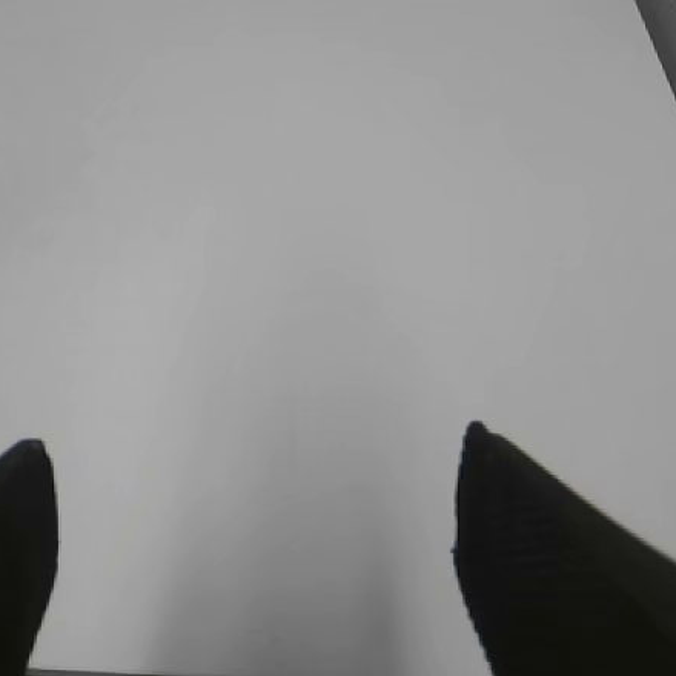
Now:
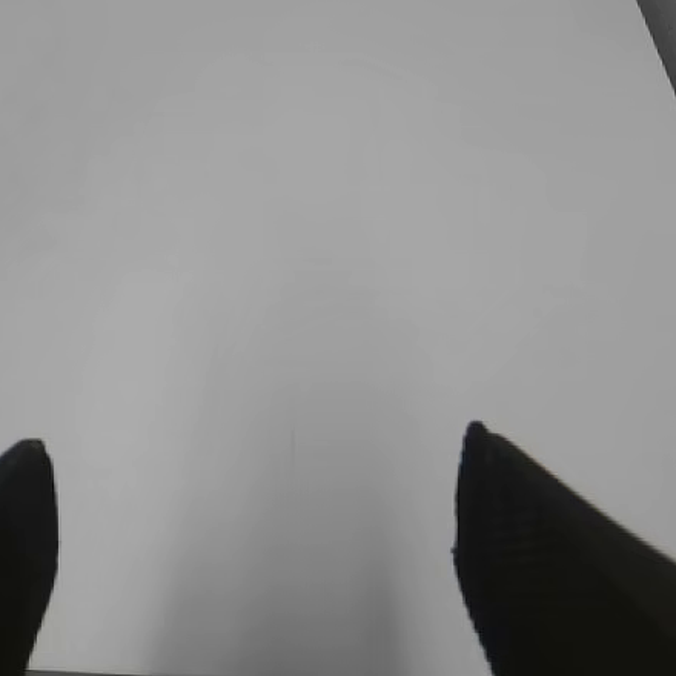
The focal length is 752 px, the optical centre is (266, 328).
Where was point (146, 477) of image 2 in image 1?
[147, 477]
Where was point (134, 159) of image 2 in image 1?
[134, 159]
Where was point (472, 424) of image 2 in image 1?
[472, 424]
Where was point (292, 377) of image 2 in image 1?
[292, 377]
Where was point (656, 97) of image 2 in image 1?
[655, 98]
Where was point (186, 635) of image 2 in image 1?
[187, 635]
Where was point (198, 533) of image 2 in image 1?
[199, 533]
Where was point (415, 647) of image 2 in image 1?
[415, 647]
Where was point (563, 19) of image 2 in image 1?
[562, 20]
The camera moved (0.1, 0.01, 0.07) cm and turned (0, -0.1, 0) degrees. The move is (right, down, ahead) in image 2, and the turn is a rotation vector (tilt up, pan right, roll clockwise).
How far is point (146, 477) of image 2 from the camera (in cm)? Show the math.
Same point in image 1: (147, 477)
Lens distortion: small
Corrected for the turn = (147, 477) rotated by (0, 0.1, 0) degrees = (148, 477)
Parallax in x = 148 − 146 = 2 px, too small to triangulate
Estimated depth ≈ 35.2 cm
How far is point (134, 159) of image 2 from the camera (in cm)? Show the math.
Same point in image 1: (134, 159)
Lens distortion: small
Corrected for the turn = (134, 159) rotated by (0, 0.1, 0) degrees = (135, 159)
Parallax in x = 135 − 134 = 1 px, too small to triangulate
Estimated depth ≈ 46.7 cm
